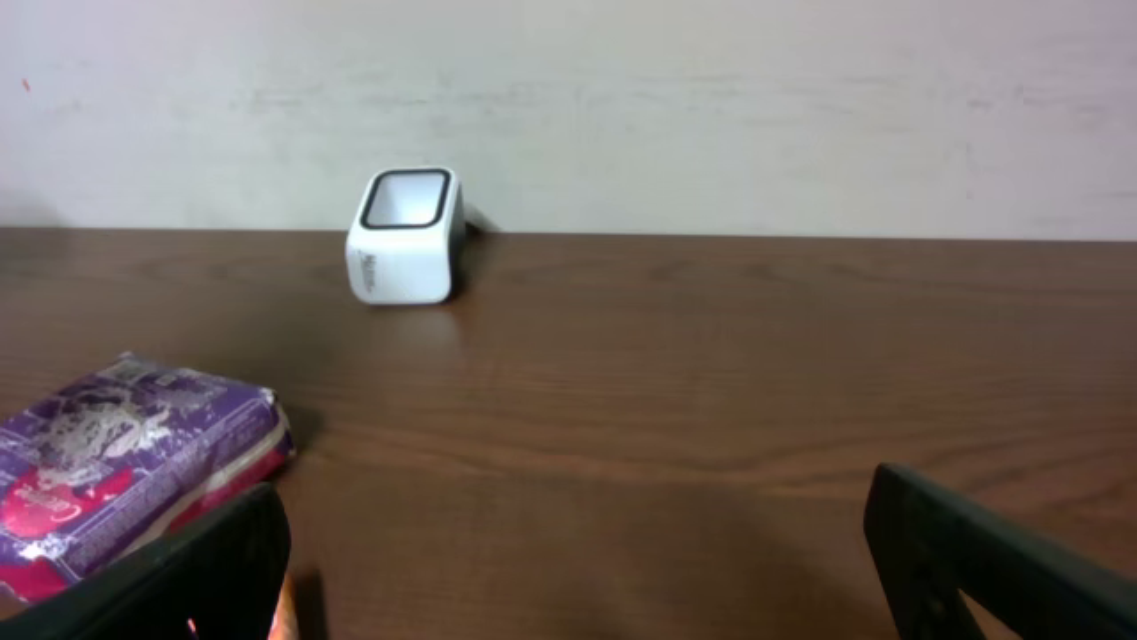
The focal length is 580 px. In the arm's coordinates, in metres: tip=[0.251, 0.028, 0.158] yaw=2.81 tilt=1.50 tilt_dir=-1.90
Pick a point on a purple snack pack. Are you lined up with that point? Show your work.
Purple snack pack: at (128, 452)
Where the gripper would land, going straight down: below the picture
Error right in the picture ≈ -0.212 m
Error up in the picture ≈ 0.141 m
Picture right, in the arm's axes = (cos(yaw), sin(yaw)) = (cos(2.81), sin(2.81)) = (-0.946, 0.326)
Picture up, in the arm's axes = (-sin(yaw), cos(yaw)) = (-0.326, -0.946)
Move = error right × picture right + error up × picture up = -0.212 × (-0.946, 0.326) + 0.141 × (-0.326, -0.946) = (0.155, -0.202) m
Goal = tip + move = (0.251, 0.028) + (0.155, -0.202) = (0.406, -0.174) m
Distance to move = √(0.155² + (-0.202)²) = 0.255 m
Lined up (within 0.02 m)? 0.255 ≥ 0.02, so no
